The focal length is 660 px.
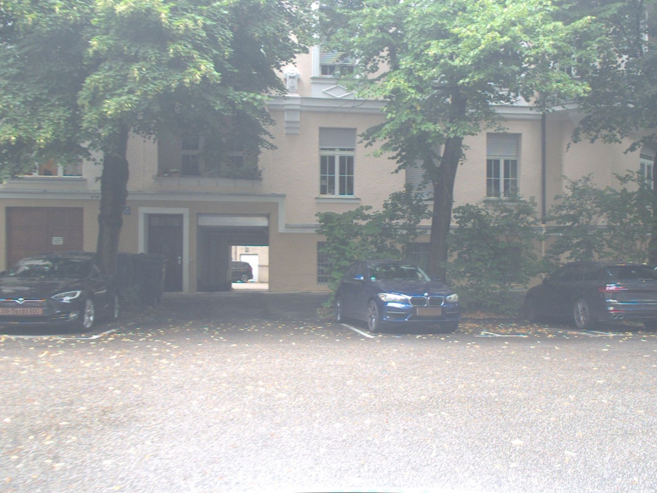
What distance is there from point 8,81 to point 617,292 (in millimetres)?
11907

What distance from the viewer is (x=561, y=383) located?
7458 millimetres

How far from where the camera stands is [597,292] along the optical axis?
44.4 feet

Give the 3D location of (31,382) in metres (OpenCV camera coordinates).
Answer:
(-3.34, 1.45, 7.56)

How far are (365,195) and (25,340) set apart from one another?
14275mm

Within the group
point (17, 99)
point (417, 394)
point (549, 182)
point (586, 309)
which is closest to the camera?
point (417, 394)

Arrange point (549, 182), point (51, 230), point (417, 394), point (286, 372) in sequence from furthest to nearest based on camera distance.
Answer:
point (549, 182), point (51, 230), point (286, 372), point (417, 394)

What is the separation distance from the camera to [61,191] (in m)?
22.3

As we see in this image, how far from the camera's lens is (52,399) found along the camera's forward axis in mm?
6672

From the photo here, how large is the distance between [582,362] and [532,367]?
2.91ft

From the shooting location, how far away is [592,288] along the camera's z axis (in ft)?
45.0

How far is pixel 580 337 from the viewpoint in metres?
11.9

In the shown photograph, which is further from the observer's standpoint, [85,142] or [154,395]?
[85,142]

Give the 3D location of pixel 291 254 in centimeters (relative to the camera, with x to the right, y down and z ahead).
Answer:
(-128, 28, 2310)

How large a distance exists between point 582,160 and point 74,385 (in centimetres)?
2090

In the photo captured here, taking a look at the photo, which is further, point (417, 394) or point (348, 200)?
point (348, 200)

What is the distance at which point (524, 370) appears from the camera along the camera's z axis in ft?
27.4

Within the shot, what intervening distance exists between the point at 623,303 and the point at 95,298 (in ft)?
34.0

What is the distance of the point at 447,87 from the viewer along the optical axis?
12.7m

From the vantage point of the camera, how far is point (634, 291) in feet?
42.3

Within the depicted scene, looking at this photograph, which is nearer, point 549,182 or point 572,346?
point 572,346

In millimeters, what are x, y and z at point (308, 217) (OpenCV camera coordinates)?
(-679, -980, 23281)

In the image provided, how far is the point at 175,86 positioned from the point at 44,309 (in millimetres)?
4465
